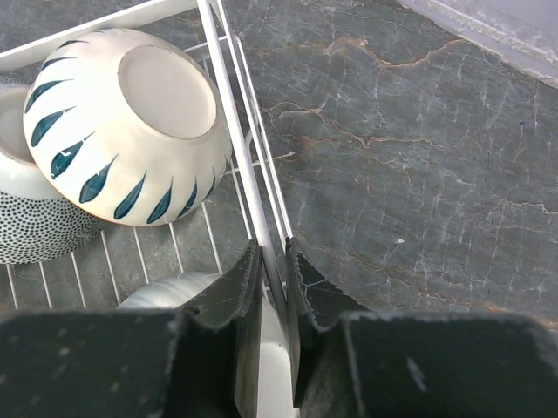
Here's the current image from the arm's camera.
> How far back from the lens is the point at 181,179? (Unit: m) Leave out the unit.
0.174
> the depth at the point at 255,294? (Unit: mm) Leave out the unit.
93
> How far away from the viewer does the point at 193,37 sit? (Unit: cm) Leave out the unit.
28.8
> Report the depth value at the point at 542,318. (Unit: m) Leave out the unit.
0.254
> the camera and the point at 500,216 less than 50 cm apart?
Yes
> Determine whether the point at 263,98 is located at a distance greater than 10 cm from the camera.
Yes
